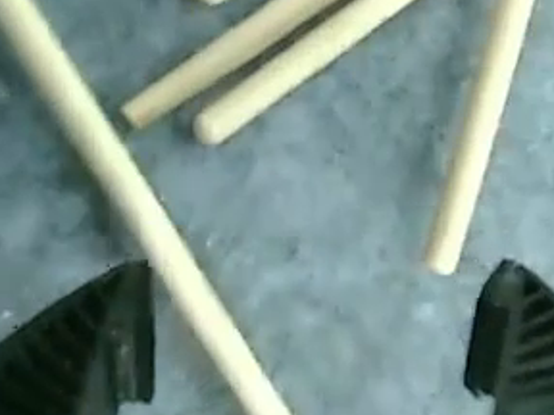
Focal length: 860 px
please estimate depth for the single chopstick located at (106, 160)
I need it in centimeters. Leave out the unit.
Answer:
13.3
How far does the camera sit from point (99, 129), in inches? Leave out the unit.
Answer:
5.2
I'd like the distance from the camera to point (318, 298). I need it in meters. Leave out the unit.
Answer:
0.154
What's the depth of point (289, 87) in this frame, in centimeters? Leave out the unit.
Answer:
14.4
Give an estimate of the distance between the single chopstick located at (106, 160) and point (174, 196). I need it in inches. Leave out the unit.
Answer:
0.6
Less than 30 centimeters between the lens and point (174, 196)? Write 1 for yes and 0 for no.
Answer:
1
